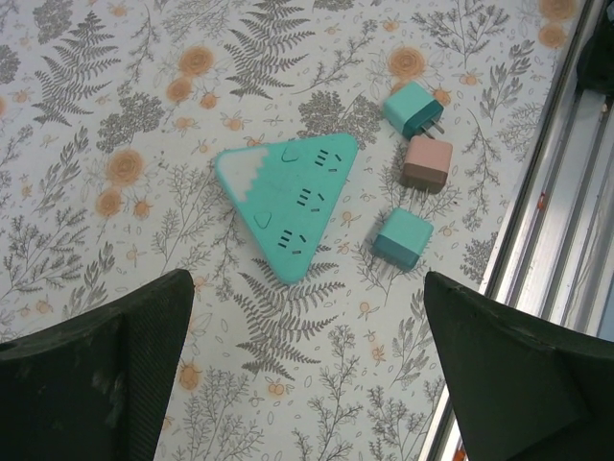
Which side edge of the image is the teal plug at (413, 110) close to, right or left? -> Right
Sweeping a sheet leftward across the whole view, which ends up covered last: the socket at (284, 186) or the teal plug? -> The socket
